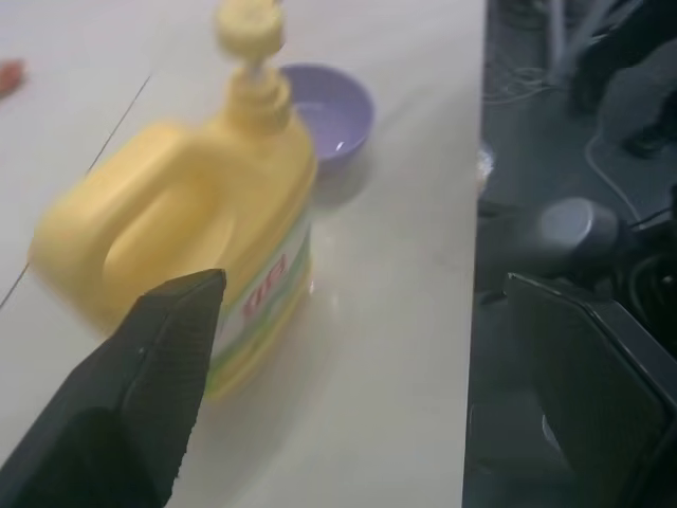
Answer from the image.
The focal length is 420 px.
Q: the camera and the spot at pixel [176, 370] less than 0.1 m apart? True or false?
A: true
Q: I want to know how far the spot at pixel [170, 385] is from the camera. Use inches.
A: Estimated at 2.8 in.
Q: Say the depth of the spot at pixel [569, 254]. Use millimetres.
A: Its depth is about 470 mm.
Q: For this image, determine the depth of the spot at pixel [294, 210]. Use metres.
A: It's about 0.214 m away.
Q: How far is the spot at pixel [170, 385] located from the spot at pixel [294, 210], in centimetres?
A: Best guess: 15.1 cm.
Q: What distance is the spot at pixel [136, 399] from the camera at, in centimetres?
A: About 6.0 cm from the camera.
